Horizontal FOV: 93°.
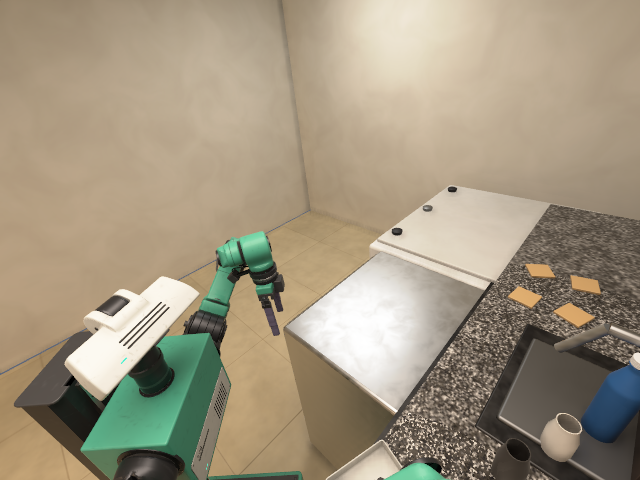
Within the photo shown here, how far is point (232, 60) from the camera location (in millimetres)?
2709

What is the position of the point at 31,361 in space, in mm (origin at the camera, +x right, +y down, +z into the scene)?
(-2154, 907, 2264)

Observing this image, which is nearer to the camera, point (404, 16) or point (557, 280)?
point (557, 280)

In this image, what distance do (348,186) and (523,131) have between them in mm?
1678

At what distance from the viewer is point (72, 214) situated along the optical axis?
2.22 m

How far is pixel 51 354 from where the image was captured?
230.2cm

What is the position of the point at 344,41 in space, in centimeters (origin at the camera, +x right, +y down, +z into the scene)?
(20.9, -169.3, 258.5)

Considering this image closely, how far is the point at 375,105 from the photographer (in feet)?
8.68

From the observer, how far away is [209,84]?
2631mm

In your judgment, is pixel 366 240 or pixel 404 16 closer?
pixel 404 16

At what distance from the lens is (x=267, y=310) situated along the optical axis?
0.75 meters

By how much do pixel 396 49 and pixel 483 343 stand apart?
224.2 centimetres

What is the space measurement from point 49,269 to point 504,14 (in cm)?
346.5

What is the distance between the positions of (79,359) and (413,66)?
2583mm

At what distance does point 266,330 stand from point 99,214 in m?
1.57

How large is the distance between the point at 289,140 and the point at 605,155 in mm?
2676

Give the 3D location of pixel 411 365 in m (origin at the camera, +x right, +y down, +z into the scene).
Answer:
(0.287, 0.394, 0.951)

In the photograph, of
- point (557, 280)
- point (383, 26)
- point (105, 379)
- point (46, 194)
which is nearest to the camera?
point (105, 379)

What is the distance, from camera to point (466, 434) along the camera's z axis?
73.3 centimetres

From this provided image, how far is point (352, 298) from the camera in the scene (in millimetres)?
1239

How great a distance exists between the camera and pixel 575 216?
59.45 inches

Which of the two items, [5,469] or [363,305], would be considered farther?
[5,469]

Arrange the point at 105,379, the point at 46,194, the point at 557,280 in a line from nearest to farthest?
the point at 105,379
the point at 557,280
the point at 46,194
